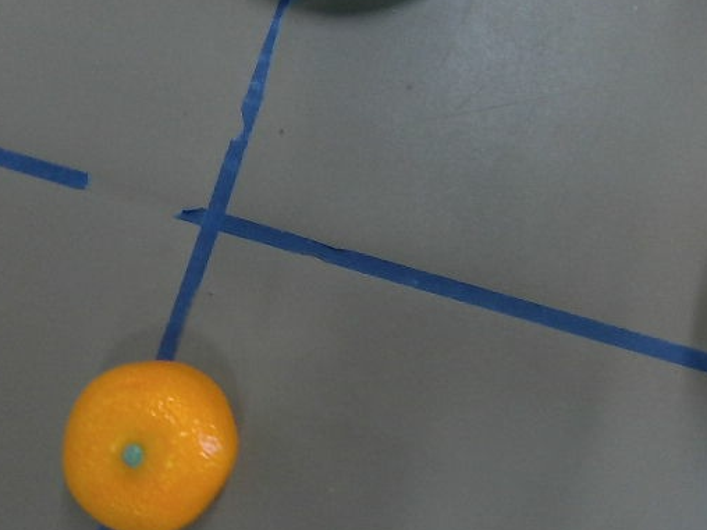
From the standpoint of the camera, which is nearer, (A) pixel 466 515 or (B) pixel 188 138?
(A) pixel 466 515

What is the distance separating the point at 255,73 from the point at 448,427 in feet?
0.710

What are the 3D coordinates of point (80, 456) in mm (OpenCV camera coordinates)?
(-116, 81, 272)

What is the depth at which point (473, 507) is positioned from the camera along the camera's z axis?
32.2 centimetres

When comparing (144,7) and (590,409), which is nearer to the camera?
(590,409)

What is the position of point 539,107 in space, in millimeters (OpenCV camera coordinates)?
(101, -86, 351)

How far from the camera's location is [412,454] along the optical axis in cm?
32.5

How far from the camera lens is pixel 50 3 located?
36.1cm

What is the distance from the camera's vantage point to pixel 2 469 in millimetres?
324

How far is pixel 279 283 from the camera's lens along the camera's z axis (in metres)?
0.338

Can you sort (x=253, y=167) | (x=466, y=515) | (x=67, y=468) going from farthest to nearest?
(x=253, y=167) → (x=466, y=515) → (x=67, y=468)

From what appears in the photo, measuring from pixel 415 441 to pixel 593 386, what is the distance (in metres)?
0.094

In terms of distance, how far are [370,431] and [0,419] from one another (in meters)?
0.190

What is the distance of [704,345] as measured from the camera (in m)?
0.332

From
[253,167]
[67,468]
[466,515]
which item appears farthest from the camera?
[253,167]

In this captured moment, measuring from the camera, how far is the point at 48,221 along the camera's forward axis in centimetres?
34.3

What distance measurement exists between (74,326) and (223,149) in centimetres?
12.2

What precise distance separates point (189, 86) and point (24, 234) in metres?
0.120

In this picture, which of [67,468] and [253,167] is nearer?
[67,468]

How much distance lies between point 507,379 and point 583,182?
0.112 m

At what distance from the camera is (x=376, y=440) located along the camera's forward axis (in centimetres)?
32.6

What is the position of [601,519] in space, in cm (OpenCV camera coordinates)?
(12.1, 12.4, 32.1)

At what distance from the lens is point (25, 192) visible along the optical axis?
13.58 inches
